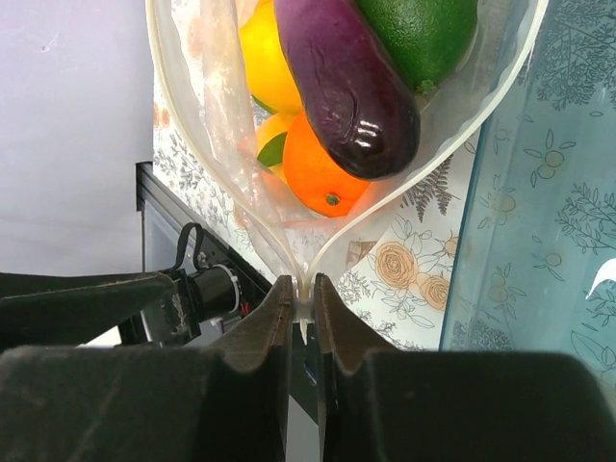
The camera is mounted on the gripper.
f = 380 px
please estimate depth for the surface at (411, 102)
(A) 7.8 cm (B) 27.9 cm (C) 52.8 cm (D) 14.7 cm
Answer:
D
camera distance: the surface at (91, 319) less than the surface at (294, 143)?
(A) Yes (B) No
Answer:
A
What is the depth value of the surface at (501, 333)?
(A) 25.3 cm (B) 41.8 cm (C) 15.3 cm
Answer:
A
